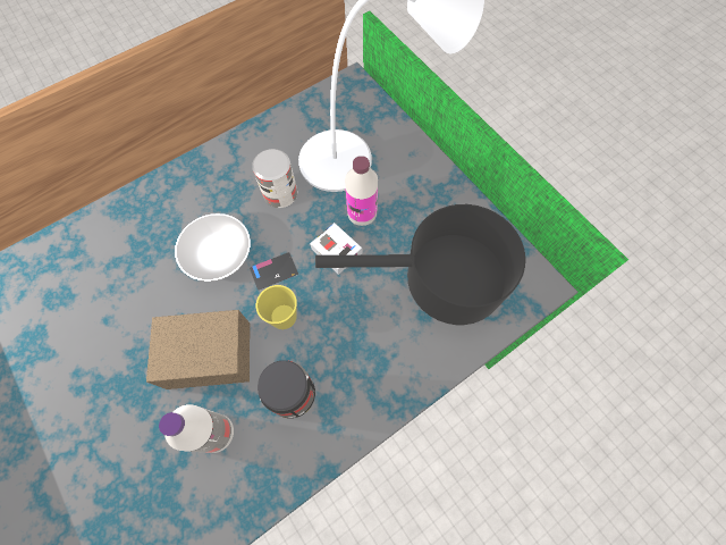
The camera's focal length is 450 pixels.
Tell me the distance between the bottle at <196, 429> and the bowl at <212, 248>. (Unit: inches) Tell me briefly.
The distance separating the bottle at <196, 429> and the bowl at <212, 248> is roughly 15.7 inches.

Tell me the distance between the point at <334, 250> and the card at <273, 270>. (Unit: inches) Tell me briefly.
The distance separating the point at <334, 250> and the card at <273, 270> is roughly 5.1 inches.

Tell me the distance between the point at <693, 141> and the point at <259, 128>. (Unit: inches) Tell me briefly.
The distance separating the point at <693, 141> and the point at <259, 128> is roughly 79.1 inches.

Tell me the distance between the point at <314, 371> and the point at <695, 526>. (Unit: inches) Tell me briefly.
The distance separating the point at <314, 371> and the point at <695, 526> is roughly 57.2 inches.

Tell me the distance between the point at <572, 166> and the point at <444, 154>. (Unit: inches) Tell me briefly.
The distance separating the point at <572, 166> and the point at <444, 154> is roughly 48.9 inches.

